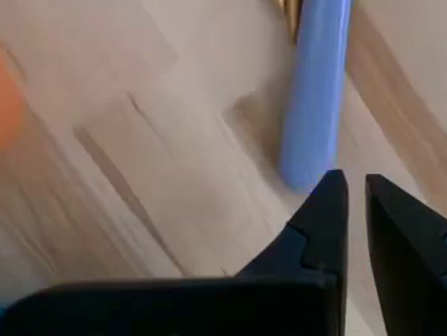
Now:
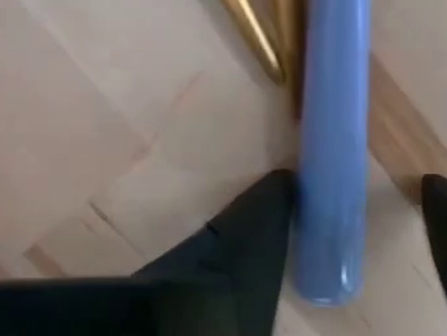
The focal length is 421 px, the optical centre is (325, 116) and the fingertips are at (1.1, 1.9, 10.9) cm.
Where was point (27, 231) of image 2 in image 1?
[80, 118]
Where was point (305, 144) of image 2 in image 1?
[297, 64]
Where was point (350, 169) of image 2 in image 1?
[329, 83]
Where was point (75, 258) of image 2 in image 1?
[114, 142]
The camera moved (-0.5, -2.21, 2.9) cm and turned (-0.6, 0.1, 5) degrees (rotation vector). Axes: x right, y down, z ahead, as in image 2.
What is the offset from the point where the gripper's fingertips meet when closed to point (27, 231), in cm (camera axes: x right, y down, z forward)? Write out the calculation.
Match in image 1: (80, 118)
Lens distortion: small
Without the rotation = (80, 118) rotated by (0.6, -0.1, -5) degrees = (80, 135)
Parallax in y = 135 - 231 = -96 px
Pixels from centre = 135 - 116 = 19 px
Depth = (focal length · move down - pixels from centre · move ahead) / parallax = (421 · (-2.21) - 19 · 2.9) / (-96) = (-930.41 - 55.1) / (-96) = -985.51 / (-96) = 10.3 cm
Right of the camera = (x - centre x) · depth / focal length = (27 - 325) · 10.3 / 421 = -7.3 cm
Down from the camera = (y - centre y) · depth / focal length = (231 - 116) · 10.3 / 421 = 2.8 cm
Offset = (right, down, depth) - fingertips = (-7.3, 2.8, 10.3) - (1.1, 1.9, 10.9) = (-8.4, 0.9, -0.6) cm
Between the fingers? no
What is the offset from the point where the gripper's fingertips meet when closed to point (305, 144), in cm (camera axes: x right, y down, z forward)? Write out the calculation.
Match in image 1: (297, 64)
Lens distortion: small
Without the rotation = (297, 64) rotated by (0.6, -0.1, -5) degrees = (292, 62)
Parallax in y = 62 - 144 = -82 px
Pixels from centre = 62 - 116 = -54 px
Depth = (focal length · move down - pixels from centre · move ahead) / parallax = (421 · (-2.21) - (-54) · 2.9) / (-82) = (-930.41 - (-156.6)) / (-82) = -773.81 / (-82) = 9.4 cm
Right of the camera = (x - centre x) · depth / focal length = (305 - 325) · 9.4 / 421 = -0.4 cm
Down from the camera = (y - centre y) · depth / focal length = (144 - 116) · 9.4 / 421 = 0.6 cm
Offset = (right, down, depth) - fingertips = (-0.4, 0.6, 9.4) - (1.1, 1.9, 10.9) = (-1.5, -1.3, -1.5) cm
Between the fingers? maybe
